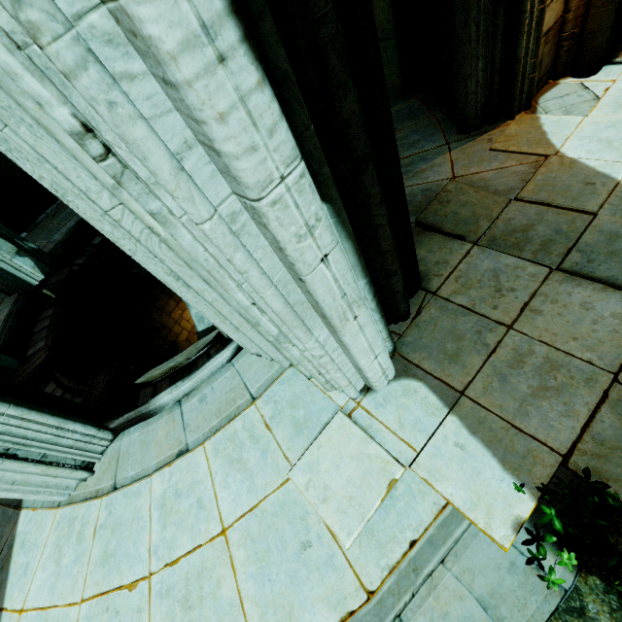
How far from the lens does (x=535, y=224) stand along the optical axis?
3441mm

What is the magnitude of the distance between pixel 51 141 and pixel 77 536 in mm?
4171

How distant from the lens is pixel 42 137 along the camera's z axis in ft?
5.03

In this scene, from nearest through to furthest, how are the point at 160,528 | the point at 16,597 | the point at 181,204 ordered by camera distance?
the point at 181,204 → the point at 160,528 → the point at 16,597

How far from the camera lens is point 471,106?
4387 mm

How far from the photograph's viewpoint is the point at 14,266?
766 centimetres

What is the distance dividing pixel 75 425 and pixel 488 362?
15.1 feet

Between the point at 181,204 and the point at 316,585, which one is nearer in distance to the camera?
the point at 181,204

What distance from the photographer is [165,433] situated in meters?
3.83

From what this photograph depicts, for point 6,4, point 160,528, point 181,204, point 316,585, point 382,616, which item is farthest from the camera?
point 160,528

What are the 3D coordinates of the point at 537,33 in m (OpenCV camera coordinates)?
(2.76, -3.38, 3.79)

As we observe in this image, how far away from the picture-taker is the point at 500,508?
228 centimetres

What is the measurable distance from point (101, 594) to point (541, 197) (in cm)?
625

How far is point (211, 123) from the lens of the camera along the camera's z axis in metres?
1.04

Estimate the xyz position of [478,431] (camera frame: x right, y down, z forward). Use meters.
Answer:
(1.40, 1.00, 2.59)

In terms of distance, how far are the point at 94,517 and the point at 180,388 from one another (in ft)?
5.41

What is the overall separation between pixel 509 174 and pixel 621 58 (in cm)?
236

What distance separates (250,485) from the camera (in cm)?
310

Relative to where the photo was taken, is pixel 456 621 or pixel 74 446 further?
pixel 74 446

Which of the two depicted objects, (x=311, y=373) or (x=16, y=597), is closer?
(x=311, y=373)

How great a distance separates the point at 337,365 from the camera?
2.62 metres

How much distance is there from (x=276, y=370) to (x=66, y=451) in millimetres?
2644

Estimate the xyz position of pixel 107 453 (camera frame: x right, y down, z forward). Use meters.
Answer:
(-2.63, 1.84, 4.02)
